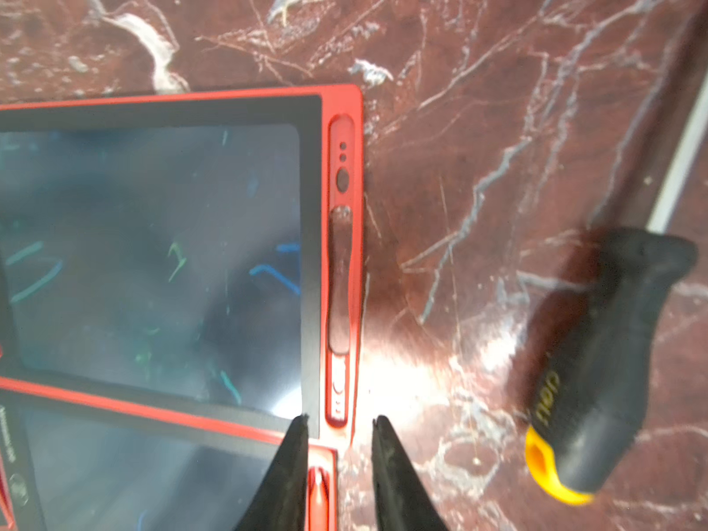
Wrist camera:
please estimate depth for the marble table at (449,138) Approx. 11.0 cm
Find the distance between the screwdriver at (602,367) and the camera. Approx. 9.7 cm
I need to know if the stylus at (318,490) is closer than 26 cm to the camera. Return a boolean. True
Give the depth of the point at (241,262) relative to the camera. Approx. 12.9 cm
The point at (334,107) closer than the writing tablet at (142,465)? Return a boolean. True
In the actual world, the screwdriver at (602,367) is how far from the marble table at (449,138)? Approx. 8.5 cm
